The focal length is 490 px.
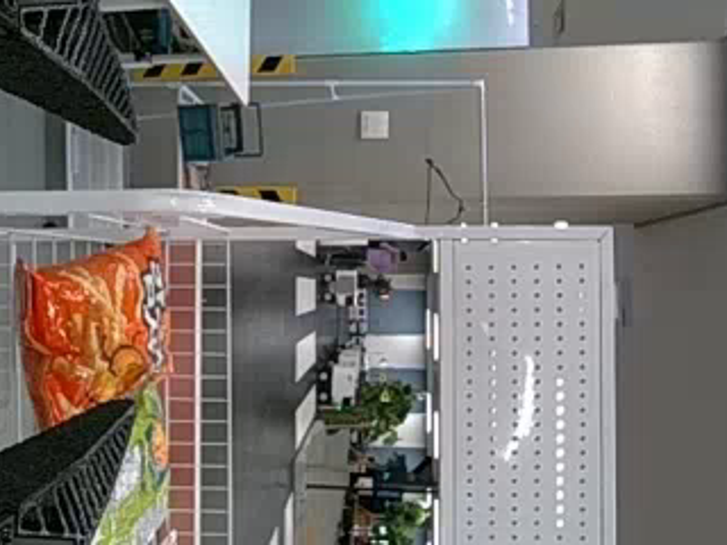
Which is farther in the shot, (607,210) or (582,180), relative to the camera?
(607,210)

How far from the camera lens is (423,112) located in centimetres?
223.8

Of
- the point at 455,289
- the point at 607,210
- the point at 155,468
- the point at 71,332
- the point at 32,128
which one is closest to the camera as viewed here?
the point at 71,332

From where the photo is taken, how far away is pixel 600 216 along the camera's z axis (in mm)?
2666

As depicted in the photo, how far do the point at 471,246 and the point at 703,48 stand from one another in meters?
2.304

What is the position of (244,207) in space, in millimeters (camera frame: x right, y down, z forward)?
(-86, -47, 349)

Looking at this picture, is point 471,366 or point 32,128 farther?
point 32,128

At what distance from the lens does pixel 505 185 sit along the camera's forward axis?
2.217 metres

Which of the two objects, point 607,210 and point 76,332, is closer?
point 76,332

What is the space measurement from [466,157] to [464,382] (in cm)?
181.2

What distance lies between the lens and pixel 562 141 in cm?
220.7

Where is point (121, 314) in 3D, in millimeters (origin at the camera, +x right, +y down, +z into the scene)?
(-196, 34, 386)

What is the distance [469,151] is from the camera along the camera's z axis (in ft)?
7.300

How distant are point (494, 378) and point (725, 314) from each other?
86.05 inches

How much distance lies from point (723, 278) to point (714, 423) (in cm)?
65.8

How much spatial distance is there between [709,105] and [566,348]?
7.195 ft

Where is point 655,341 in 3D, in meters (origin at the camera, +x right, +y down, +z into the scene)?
(1.589, 0.379, 2.768)

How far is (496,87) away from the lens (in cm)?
223.4

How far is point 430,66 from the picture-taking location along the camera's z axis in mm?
2255

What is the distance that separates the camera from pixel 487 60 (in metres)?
2.241

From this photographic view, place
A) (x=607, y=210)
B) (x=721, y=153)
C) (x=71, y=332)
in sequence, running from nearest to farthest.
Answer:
(x=71, y=332) < (x=721, y=153) < (x=607, y=210)

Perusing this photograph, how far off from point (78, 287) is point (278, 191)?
6.406 feet

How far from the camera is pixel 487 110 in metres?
2.232
